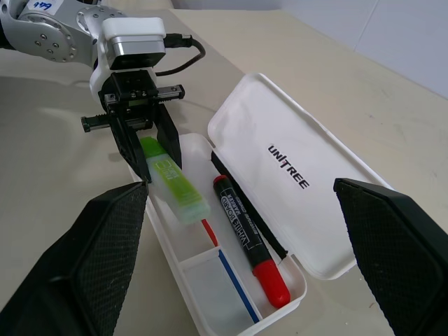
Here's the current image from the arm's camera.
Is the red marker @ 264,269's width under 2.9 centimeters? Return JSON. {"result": true}
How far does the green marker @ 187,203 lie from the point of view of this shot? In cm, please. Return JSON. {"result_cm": 21}
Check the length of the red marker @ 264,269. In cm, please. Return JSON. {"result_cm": 12}
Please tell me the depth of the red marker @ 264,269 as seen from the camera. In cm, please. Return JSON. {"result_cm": 21}
